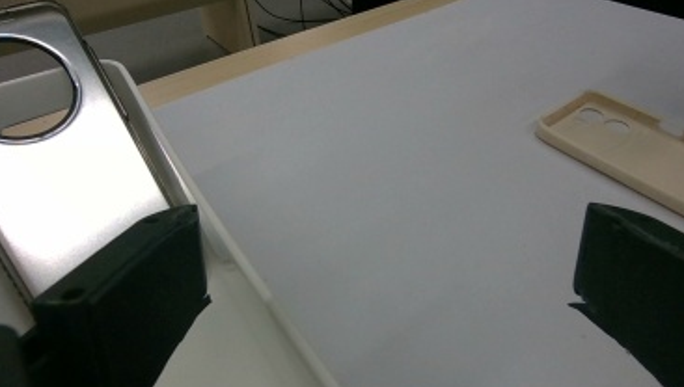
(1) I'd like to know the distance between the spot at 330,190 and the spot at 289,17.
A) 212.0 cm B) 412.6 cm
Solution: A) 212.0 cm
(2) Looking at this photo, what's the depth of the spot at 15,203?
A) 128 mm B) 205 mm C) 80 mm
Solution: B) 205 mm
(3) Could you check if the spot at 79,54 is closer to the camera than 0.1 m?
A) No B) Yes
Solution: A) No
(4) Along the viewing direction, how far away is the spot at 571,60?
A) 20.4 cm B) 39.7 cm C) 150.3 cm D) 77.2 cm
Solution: B) 39.7 cm
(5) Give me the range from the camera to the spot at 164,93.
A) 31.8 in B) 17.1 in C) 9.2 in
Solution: B) 17.1 in
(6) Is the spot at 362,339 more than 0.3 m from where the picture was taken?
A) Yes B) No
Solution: B) No
